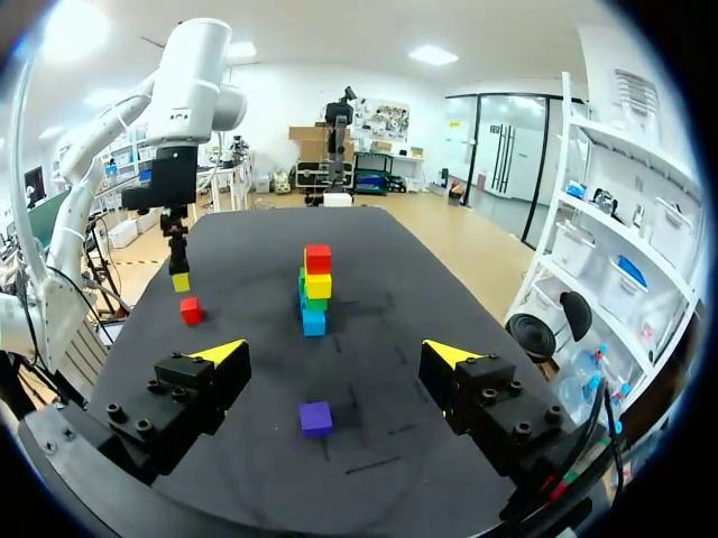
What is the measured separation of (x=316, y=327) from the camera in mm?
325

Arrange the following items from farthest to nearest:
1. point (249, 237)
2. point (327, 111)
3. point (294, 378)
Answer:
point (327, 111)
point (249, 237)
point (294, 378)

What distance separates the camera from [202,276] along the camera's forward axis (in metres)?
0.434

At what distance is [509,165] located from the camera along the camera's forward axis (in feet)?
9.614

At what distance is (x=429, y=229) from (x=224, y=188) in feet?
10.784

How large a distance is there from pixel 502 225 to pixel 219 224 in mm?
4013

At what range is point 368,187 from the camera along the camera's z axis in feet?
13.082

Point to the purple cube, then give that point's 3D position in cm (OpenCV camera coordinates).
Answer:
[315, 418], at (-2.8, 15.4, 19.5)

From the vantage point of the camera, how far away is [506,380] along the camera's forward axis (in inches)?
2.44

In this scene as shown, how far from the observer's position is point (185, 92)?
0.178 meters

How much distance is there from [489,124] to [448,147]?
1222 millimetres

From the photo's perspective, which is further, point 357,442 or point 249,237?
point 249,237

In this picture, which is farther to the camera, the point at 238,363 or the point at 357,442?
the point at 357,442

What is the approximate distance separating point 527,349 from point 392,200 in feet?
11.020

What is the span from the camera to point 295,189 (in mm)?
3979

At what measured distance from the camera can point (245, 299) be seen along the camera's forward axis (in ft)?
1.273

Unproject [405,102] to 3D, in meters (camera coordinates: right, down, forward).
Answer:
(1.191, -3.131, 3.781)

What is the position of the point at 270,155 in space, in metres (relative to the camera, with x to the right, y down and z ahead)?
(-1.326, -1.920, 3.819)
